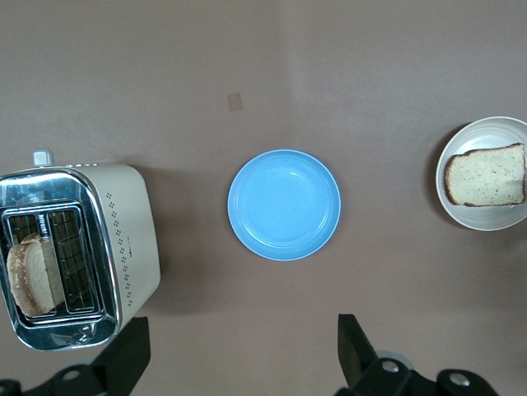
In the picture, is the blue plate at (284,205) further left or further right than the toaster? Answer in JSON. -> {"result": "right"}
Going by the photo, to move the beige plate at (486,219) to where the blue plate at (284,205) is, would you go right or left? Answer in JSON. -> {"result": "left"}
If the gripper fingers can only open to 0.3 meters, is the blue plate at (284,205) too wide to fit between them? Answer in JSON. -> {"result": false}
